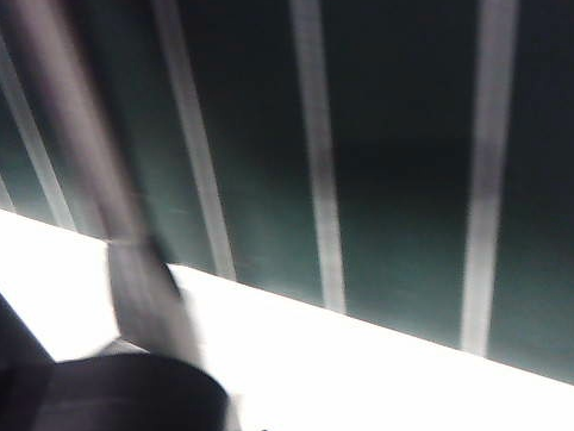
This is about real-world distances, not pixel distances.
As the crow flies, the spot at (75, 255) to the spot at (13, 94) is 4.9 inches.
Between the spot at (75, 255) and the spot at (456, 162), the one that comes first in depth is the spot at (456, 162).
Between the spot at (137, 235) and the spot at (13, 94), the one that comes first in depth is the spot at (137, 235).
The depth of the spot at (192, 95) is 11.1 inches.
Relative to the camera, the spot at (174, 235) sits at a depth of 13.8 inches.
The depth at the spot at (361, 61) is 8.9 inches.
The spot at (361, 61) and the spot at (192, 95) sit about 3.9 inches from each other.
